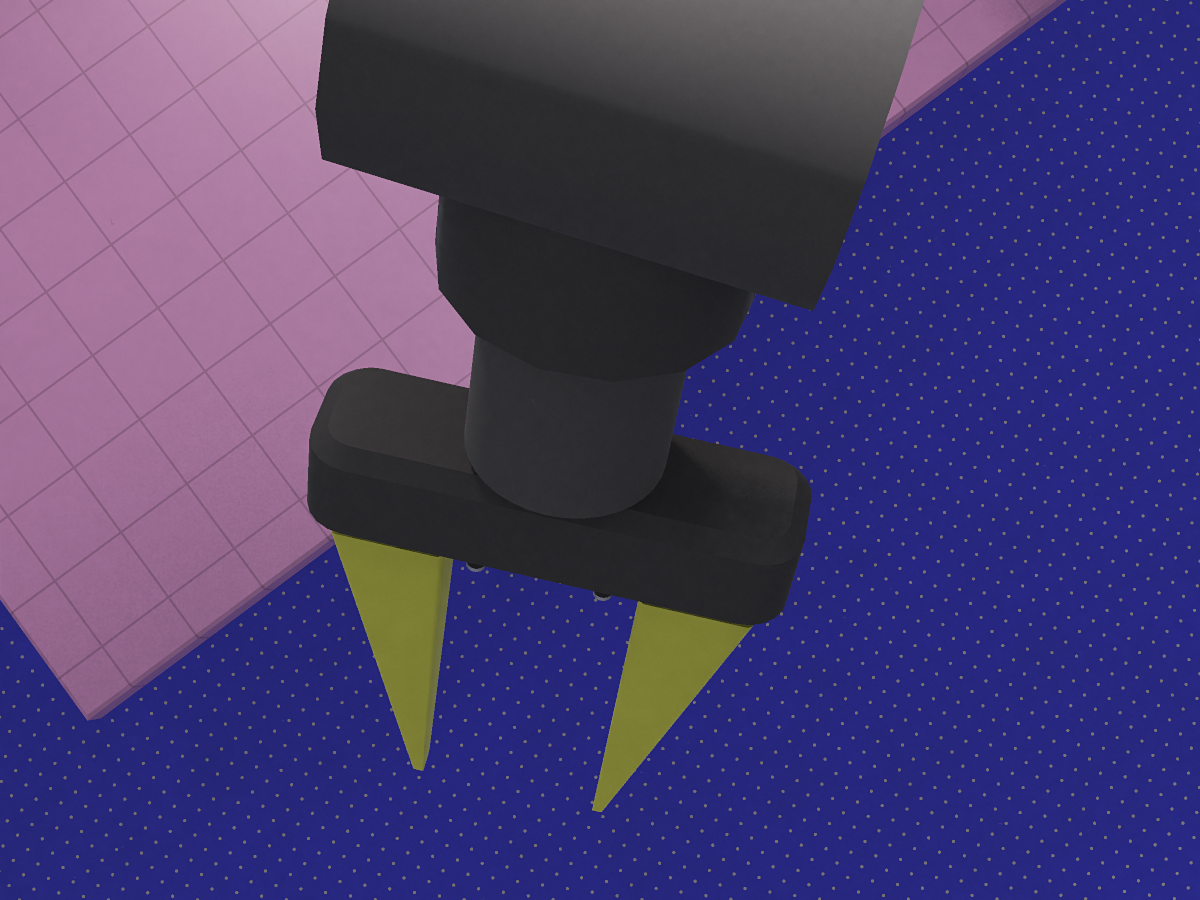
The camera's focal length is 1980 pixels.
1. How much distance separates the camera from the surface at (299, 635)? Report lengths in feet. Roughly is fine.
5 feet
2. Give the 3D distance separating the surface at (584, 223) and the surface at (503, 592). Report lengths in feet. Roughly is fine.
4 feet
3. Let me know the depth of the surface at (1083, 198). Report lengths in feet. Roughly is fine.
5 feet
4. Work out how far the surface at (503, 592) is from the camera's viewpoint. Report lengths in feet. Roughly is fine.
5 feet
5. camera to the surface at (233, 372) distance pls
Report lengths in feet. Roughly is fine.
3 feet
6. Which is closer to where the photo was taken from, the surface at (1182, 478) or the surface at (584, 223)?
the surface at (584, 223)
7. Does the surface at (422, 74) fall at a range of less than 0.55 feet from the camera?
no
8. Tell me how far it is between the surface at (422, 74) and the surface at (233, 372). Report lengths in feet. Roughly is fine.
2 feet
